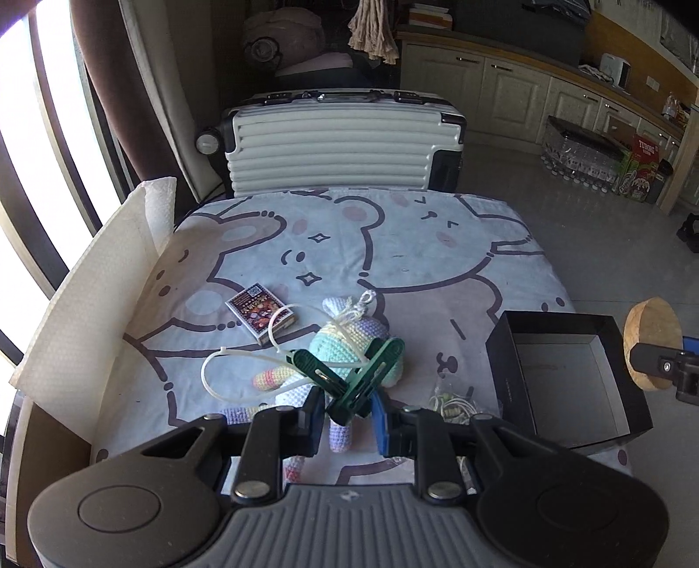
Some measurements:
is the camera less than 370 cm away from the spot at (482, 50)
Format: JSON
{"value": true}
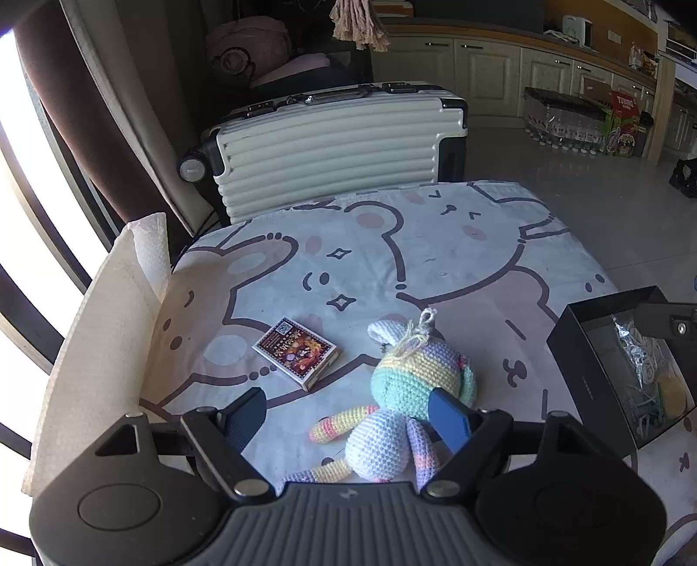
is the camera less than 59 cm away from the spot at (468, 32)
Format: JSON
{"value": false}
